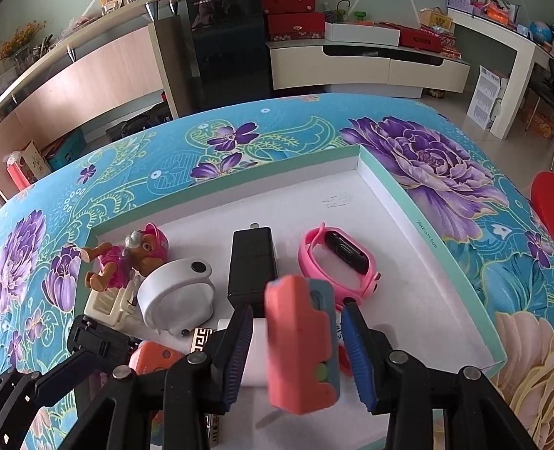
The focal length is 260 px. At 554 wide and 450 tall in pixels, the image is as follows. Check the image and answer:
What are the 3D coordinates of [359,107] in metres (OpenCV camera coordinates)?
(0.119, -0.178, 0.339)

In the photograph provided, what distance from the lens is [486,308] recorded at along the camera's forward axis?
0.465 ft

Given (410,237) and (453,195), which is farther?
(453,195)

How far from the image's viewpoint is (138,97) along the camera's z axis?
1.168m

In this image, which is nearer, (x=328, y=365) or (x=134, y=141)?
(x=328, y=365)

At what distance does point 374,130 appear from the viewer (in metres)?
0.298

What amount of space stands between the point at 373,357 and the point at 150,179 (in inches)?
11.91

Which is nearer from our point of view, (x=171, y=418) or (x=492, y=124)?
(x=171, y=418)

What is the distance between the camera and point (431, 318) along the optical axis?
0.150 metres

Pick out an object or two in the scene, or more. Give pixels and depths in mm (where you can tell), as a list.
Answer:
- black charger (253, 266): 152 mm
- white band (178, 291)
- shallow white tray (379, 208): 221 mm
- pink watch (340, 260): 191 mm
- pink dog toy (126, 260): 158 mm

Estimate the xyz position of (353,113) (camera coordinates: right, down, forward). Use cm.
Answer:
(10.5, -16.0, 32.7)

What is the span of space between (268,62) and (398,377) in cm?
128.3

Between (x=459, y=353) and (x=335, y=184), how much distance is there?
0.616 feet

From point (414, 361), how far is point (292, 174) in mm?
201

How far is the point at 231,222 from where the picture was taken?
22.8cm

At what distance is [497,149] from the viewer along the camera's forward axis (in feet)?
3.315

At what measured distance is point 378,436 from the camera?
4.23 inches

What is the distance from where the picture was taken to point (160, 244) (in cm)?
19.0
